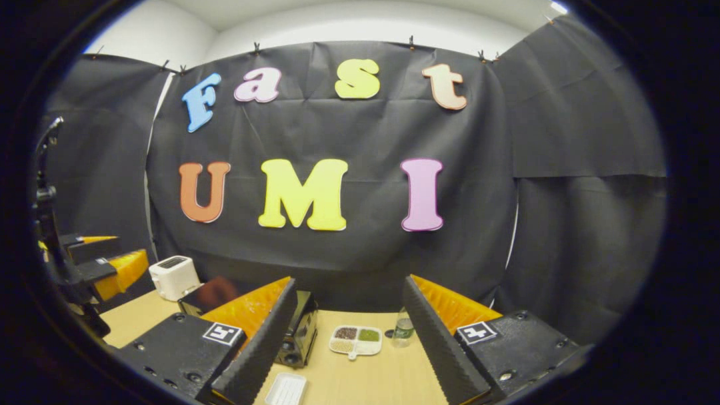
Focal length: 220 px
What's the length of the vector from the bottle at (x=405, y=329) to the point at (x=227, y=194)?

Close to 84.0 cm.

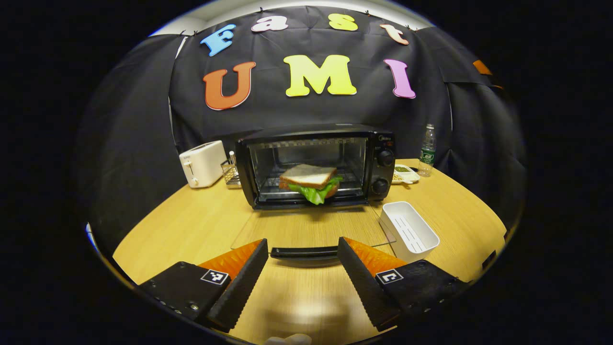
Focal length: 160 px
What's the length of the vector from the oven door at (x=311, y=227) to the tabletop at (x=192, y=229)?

Close to 30.9 cm.

